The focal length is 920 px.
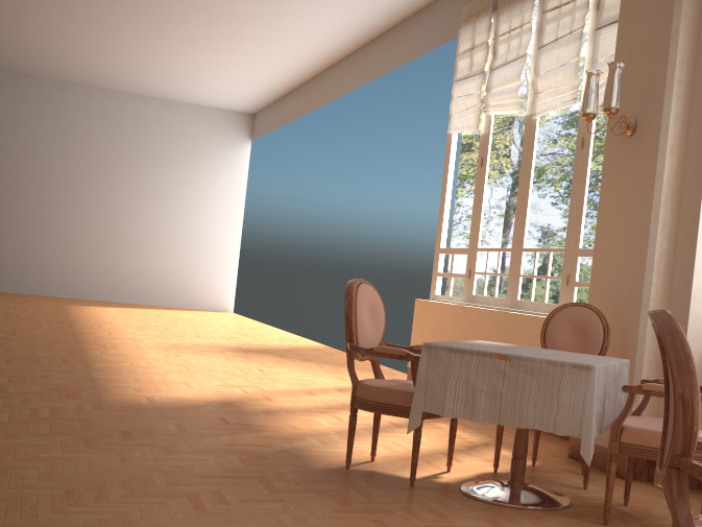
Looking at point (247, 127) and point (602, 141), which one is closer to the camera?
point (602, 141)

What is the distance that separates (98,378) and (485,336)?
2.99 meters

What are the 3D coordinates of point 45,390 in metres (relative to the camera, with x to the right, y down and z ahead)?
(-1.95, 0.82, 6.07)

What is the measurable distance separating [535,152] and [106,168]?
12330 millimetres

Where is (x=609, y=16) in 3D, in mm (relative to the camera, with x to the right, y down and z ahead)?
(1794, -1716, 6361)

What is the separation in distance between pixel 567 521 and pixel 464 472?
3.00ft

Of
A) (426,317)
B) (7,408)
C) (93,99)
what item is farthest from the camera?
(93,99)

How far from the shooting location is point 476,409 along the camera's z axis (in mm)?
3930

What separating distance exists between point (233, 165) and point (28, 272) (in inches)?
171

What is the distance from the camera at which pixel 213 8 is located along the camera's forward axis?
37.6 feet

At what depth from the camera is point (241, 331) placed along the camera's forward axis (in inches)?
534

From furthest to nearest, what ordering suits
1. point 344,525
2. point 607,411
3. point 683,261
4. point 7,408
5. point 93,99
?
point 93,99 → point 7,408 → point 683,261 → point 607,411 → point 344,525

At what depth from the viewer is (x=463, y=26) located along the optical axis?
29.0 feet

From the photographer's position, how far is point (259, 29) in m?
12.2

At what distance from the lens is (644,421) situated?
4028 millimetres

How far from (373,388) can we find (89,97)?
1489cm

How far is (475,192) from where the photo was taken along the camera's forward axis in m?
8.27

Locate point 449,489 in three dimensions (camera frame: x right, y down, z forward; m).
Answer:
(0.45, 1.05, 4.23)

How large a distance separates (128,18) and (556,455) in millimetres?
9202

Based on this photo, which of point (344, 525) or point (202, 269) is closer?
point (344, 525)

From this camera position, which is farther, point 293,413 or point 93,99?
point 93,99

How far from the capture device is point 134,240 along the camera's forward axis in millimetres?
18167

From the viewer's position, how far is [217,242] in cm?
1865
